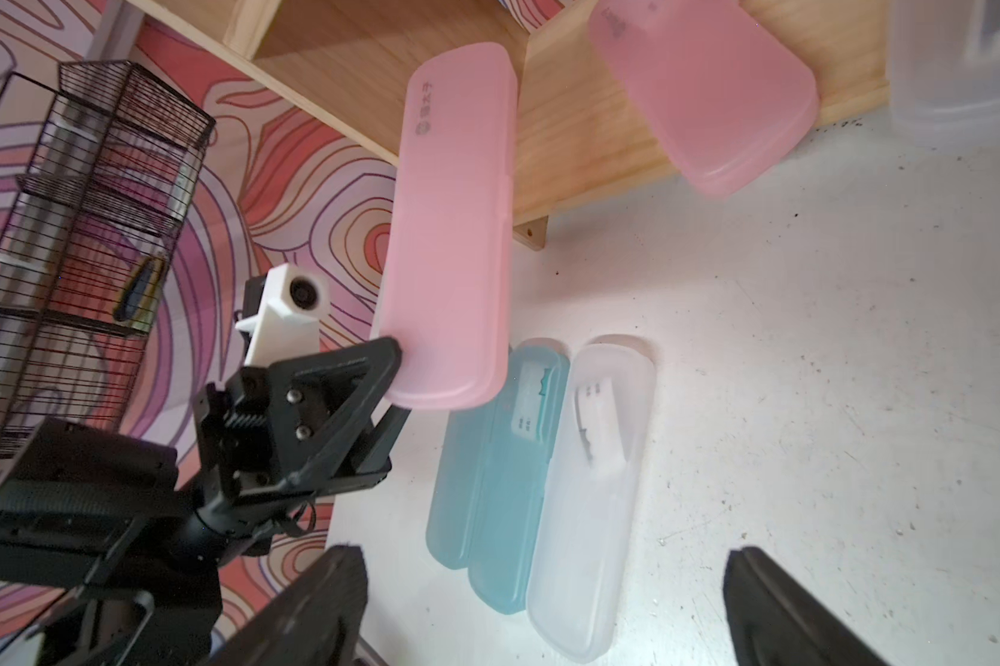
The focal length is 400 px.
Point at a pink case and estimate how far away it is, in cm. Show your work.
Location: (445, 291)
Opposite edges: (438, 409), (451, 51)
Size in pixels = √((451 - 438)² + (409 - 51)²) = 358 px
Physical size ≈ 22.5 cm
Distance from the camera = focal length · physical size / size in pixels = 400 · 22.5 / 358 = 25.1 cm
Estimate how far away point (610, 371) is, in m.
0.334
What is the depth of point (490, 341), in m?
0.218
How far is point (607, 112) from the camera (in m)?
0.329
